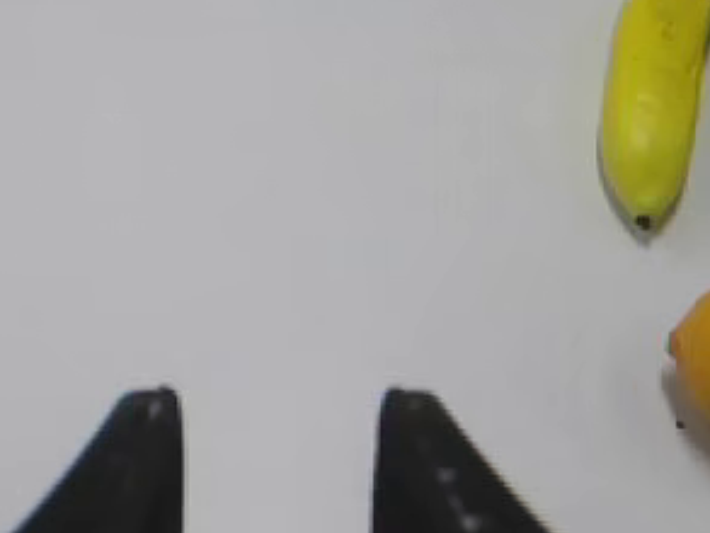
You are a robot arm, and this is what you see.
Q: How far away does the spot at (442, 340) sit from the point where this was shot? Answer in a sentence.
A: In this image, the depth of the spot at (442, 340) is roughly 14.7 inches.
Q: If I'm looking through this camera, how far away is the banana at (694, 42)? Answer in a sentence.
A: The depth of the banana at (694, 42) is 16.0 inches.
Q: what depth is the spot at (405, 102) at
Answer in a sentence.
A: The depth of the spot at (405, 102) is 16.7 inches.
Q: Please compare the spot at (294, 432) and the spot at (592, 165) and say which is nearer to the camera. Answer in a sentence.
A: Comparing the spot at (294, 432) with the spot at (592, 165), the nearer to the camera is the spot at (294, 432).
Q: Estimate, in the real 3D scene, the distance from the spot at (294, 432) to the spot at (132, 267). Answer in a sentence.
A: Between the spot at (294, 432) and the spot at (132, 267), the distance is 3.1 inches.
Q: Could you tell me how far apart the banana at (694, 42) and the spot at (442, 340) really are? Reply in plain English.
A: Straight-line distance, the banana at (694, 42) to the spot at (442, 340): 5.3 inches.
